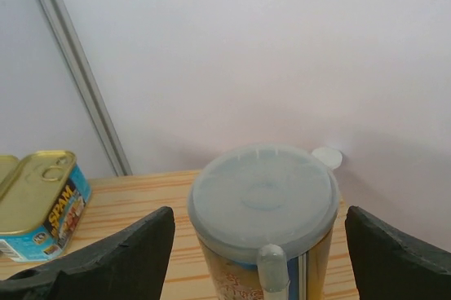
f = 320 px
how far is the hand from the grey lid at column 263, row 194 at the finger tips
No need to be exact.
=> 20 millimetres
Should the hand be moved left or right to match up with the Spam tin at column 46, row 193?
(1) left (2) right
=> 1
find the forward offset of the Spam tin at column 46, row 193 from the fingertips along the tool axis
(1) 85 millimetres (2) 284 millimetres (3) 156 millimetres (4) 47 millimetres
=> 1
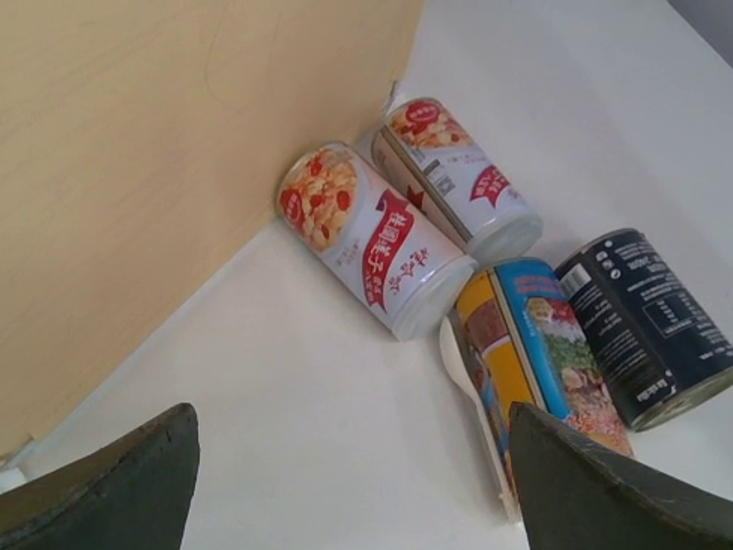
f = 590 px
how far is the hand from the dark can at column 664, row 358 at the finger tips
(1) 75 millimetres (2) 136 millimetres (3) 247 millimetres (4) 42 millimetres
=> 3
